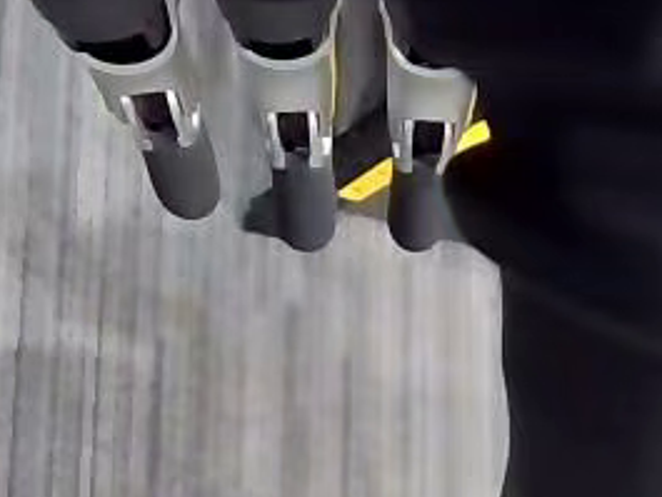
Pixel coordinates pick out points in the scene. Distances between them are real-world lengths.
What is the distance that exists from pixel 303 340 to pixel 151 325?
0.444ft

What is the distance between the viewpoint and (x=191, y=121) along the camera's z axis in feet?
0.543

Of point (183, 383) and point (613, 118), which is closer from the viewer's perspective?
point (613, 118)

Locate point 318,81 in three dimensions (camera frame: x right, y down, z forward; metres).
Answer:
(-0.002, -0.031, 0.149)

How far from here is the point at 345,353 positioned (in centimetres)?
72.9

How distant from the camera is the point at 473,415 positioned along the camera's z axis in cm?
79.0

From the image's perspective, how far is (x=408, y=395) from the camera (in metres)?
0.753

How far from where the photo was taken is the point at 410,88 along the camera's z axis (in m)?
0.136

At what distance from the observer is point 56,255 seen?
645mm

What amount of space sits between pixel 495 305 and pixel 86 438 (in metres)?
0.445

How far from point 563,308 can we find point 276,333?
65.0 centimetres

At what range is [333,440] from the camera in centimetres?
70.4

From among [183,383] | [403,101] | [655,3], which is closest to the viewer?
[655,3]

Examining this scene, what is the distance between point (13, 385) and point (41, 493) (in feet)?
0.277

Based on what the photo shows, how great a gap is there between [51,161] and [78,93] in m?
0.064

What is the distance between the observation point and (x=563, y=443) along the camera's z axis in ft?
0.213

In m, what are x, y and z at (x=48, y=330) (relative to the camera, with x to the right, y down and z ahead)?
(-0.217, 0.067, 0.631)

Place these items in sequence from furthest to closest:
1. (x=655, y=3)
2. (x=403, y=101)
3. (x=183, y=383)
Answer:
(x=183, y=383), (x=403, y=101), (x=655, y=3)

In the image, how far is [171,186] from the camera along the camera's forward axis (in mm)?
185

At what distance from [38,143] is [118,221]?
82 millimetres

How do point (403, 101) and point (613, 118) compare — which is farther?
point (403, 101)

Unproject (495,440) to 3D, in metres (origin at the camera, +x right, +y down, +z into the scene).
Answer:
(0.180, 0.212, 0.800)
